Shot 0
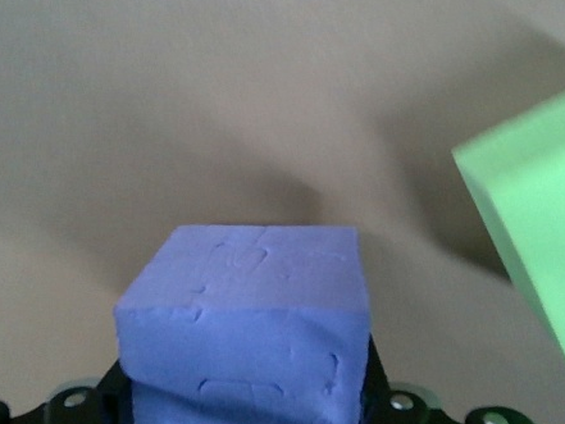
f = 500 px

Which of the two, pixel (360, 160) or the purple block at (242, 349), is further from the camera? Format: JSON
{"estimate": "pixel (360, 160)"}

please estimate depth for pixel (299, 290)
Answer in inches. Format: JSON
{"estimate_in": 4.9}

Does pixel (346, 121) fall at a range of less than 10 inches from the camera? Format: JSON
{"estimate": true}

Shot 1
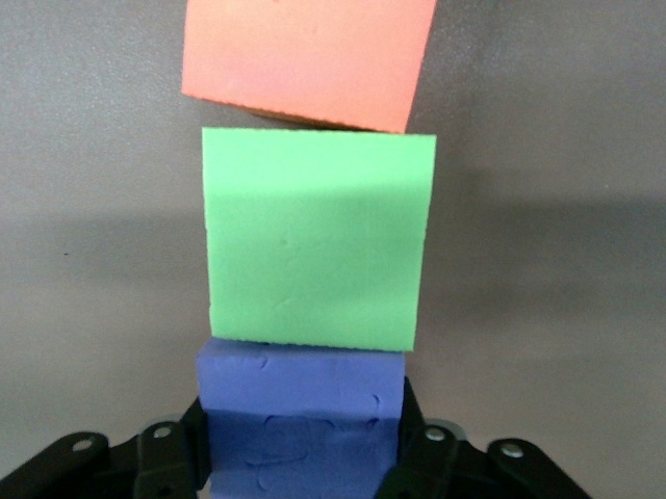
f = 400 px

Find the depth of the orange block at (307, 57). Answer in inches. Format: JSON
{"estimate_in": 3.9}

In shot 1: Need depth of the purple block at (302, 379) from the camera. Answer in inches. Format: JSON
{"estimate_in": 4.7}

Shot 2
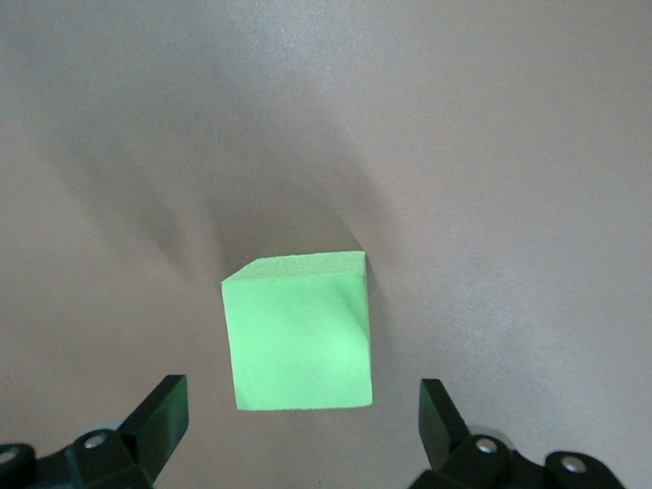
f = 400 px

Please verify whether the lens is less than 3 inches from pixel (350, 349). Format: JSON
{"estimate": false}

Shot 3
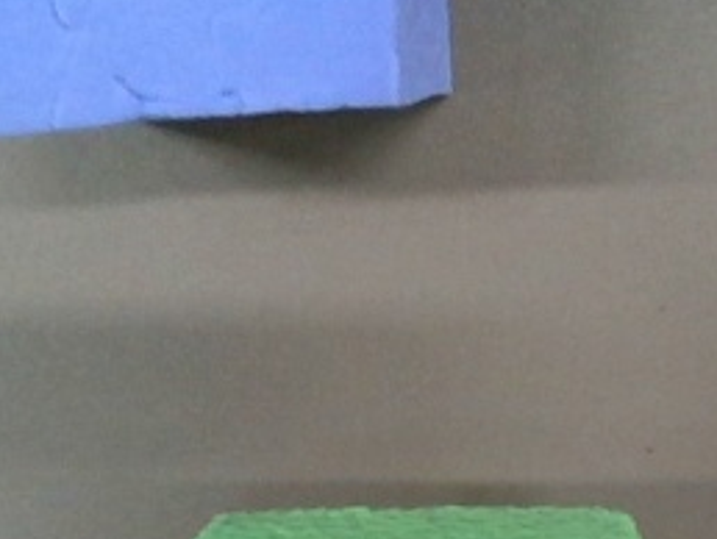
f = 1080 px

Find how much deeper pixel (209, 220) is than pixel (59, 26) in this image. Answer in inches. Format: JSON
{"estimate_in": 2.5}

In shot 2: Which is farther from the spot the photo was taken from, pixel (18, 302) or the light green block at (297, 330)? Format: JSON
{"estimate": "pixel (18, 302)"}

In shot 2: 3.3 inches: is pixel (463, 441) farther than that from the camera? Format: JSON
{"estimate": true}

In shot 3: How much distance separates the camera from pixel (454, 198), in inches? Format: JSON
{"estimate_in": 7.9}

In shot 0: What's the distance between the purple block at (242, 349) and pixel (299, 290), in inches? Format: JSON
{"estimate_in": 0.8}

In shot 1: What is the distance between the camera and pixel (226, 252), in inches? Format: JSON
{"estimate_in": 4.5}

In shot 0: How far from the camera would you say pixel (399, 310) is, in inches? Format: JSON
{"estimate_in": 7.9}

